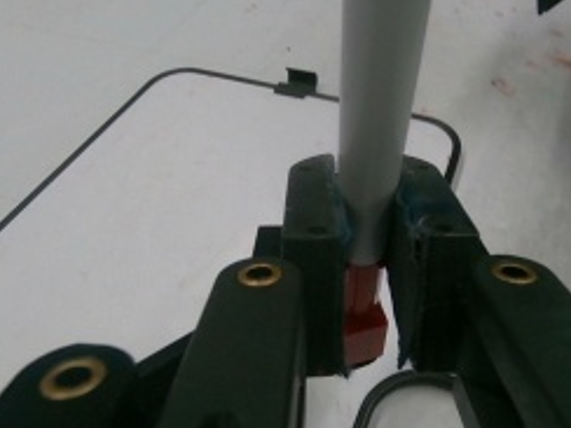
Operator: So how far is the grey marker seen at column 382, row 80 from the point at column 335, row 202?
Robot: 0.9 inches
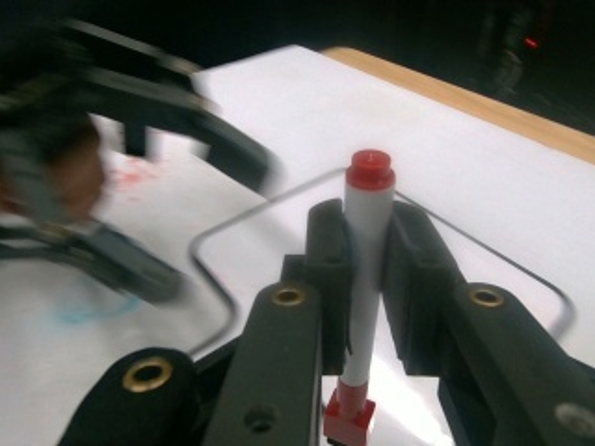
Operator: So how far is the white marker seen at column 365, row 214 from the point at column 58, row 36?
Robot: 6.3 inches
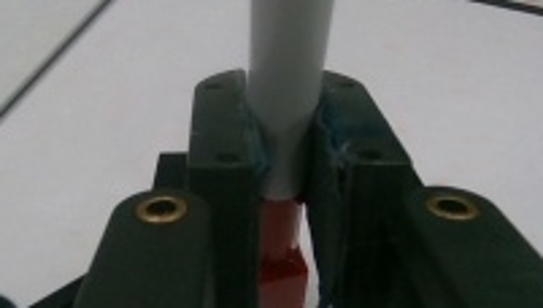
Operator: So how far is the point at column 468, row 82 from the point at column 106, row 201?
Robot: 4.3 inches
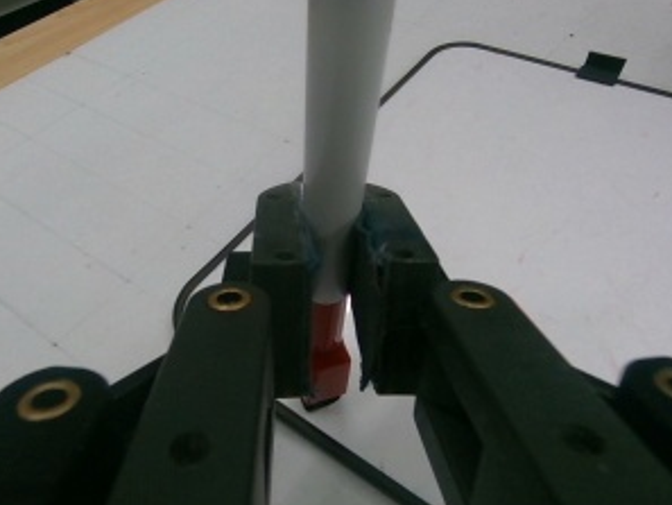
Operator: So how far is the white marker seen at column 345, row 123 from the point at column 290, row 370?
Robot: 1.7 inches
